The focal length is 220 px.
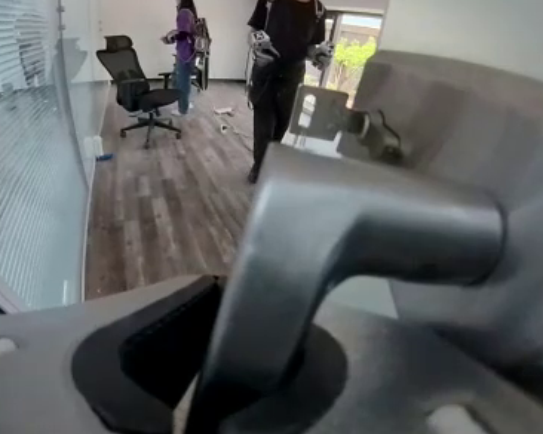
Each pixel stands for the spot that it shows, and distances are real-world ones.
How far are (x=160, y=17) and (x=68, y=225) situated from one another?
13.432 feet

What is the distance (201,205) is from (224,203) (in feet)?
0.542

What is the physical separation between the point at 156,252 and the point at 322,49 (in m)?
1.372

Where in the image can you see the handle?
(379, 227)

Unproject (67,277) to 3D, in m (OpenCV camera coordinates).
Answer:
(-0.792, 0.299, 0.692)

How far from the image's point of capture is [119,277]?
925 millimetres

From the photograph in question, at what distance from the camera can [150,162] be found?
62.55 inches

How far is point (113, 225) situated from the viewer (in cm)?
109.1

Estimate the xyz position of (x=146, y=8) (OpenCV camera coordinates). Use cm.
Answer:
(-200.9, -351.4, 234.1)

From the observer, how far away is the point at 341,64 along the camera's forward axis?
2.952 m

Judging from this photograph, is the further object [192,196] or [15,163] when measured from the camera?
[192,196]

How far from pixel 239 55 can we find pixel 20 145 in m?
4.727

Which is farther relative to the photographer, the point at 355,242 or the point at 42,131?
the point at 42,131

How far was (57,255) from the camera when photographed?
0.632 m

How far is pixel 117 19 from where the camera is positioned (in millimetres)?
2220

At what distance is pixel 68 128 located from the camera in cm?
82.7

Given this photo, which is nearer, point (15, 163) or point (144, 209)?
point (15, 163)

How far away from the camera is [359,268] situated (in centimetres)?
7.5
